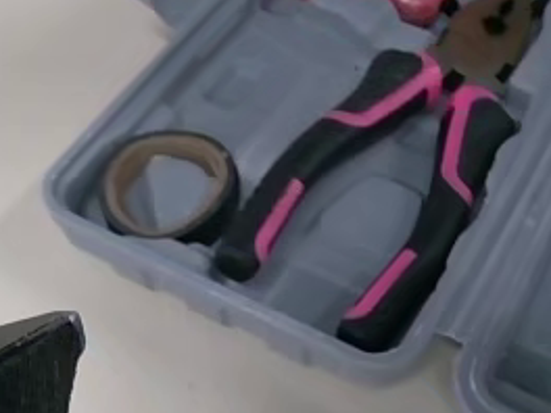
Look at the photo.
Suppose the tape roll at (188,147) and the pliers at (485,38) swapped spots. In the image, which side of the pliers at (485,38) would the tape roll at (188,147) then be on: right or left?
right
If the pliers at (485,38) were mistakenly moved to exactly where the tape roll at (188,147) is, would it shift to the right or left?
left
